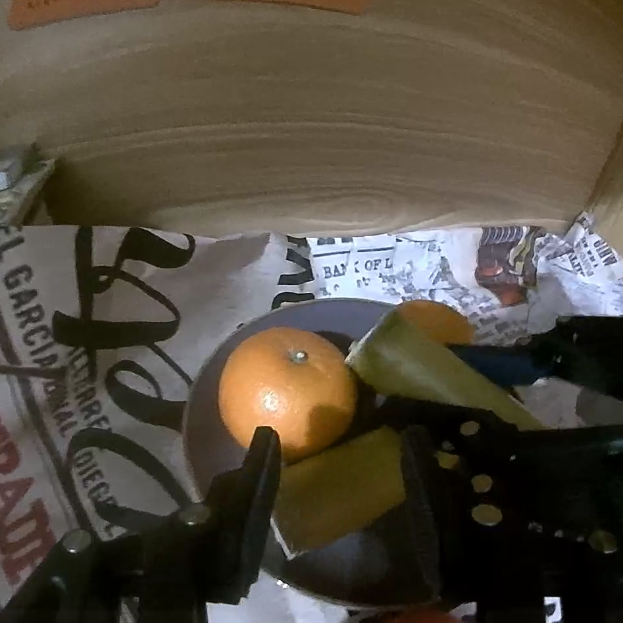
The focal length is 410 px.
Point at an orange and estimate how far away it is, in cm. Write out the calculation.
Pixel: (289, 381)
Edge pixels: (223, 370), (353, 416)
Span in the image = √((353 − 223)² + (416 − 370)²) = 138 px
Actual span ≈ 6.3 cm
Distance = focal length × actual span ÷ span in the image = 410 × 6.3 ÷ 138 = 18.7 cm
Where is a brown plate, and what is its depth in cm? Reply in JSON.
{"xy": [369, 568], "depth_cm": 15.9}
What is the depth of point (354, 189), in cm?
28.7
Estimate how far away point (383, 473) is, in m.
0.164
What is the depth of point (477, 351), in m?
0.180
